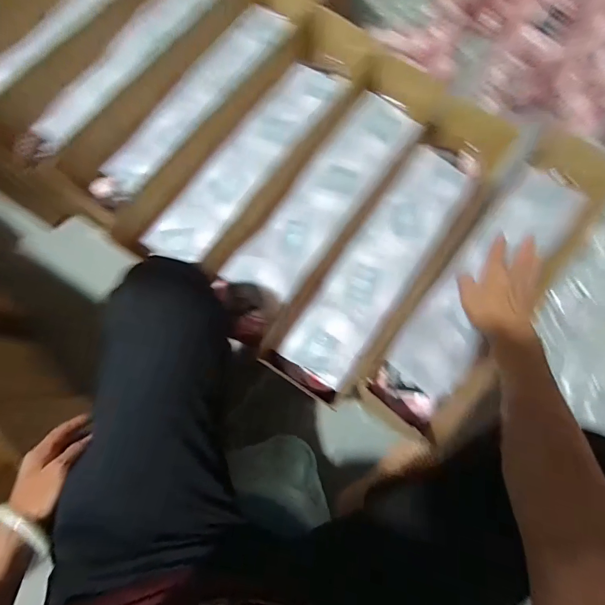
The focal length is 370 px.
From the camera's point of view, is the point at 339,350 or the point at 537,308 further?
the point at 537,308

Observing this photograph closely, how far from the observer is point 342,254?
1.946 feet

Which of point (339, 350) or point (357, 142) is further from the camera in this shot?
point (357, 142)

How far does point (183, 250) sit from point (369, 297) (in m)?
0.314

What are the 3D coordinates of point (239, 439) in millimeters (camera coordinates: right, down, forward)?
(-124, 266, 721)

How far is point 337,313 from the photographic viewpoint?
1.871ft

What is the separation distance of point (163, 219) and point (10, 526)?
43.0 cm

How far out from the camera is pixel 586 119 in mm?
815

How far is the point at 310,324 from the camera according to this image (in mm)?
563

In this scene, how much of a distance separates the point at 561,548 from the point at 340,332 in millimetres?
340

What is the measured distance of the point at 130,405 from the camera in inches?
15.77

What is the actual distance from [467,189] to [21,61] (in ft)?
2.585

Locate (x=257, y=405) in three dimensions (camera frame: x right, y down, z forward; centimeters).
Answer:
(-8.9, 20.6, 73.5)

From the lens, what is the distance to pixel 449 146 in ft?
2.083

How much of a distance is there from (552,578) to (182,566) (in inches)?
13.08

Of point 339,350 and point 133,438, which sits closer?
point 133,438

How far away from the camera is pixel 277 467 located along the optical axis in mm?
603

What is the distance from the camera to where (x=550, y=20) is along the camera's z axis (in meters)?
0.760

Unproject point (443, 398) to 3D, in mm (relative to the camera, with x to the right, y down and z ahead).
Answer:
(211, 145, 556)

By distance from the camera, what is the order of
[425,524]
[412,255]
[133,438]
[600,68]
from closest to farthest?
[133,438] < [425,524] < [412,255] < [600,68]

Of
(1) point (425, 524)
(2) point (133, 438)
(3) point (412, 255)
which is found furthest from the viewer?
(3) point (412, 255)

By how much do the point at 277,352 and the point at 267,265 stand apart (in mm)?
141

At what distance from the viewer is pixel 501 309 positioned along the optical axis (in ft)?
1.389
